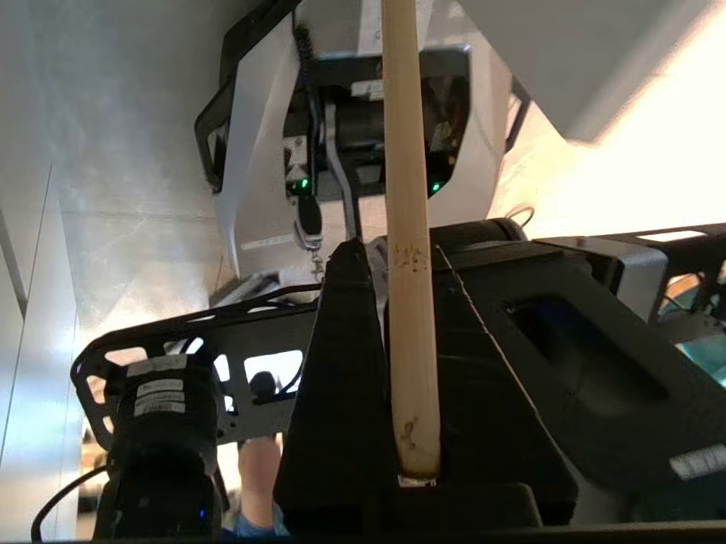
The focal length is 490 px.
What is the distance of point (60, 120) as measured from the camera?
3.019 feet

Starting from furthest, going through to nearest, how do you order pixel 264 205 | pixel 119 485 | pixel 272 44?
pixel 264 205, pixel 272 44, pixel 119 485

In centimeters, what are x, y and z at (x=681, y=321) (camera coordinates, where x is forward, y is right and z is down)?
(60.0, 37.9, 5.9)

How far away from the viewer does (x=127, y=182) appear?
1.07 meters

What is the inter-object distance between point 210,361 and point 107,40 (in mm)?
689

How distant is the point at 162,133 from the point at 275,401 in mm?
733

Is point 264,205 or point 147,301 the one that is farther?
point 147,301

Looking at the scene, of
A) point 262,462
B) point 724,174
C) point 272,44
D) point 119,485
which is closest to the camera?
point 119,485

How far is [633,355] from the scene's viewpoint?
38.7cm

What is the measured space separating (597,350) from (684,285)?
0.767ft

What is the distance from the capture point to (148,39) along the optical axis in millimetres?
843

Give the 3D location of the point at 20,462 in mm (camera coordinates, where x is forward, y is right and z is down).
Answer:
(653, -473, 263)

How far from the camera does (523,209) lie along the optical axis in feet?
4.99

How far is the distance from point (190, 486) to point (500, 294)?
0.31 meters

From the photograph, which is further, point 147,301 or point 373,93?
point 147,301

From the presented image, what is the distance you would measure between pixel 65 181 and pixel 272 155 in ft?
1.75

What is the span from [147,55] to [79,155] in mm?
275

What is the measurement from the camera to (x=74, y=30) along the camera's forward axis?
80.4 centimetres

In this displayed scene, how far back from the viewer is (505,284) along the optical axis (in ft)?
1.55

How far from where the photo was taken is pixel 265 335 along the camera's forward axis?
446 millimetres

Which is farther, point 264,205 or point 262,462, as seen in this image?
point 262,462

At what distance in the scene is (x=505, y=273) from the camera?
0.49 metres

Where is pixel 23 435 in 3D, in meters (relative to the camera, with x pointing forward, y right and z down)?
(0.672, -0.482, 0.233)
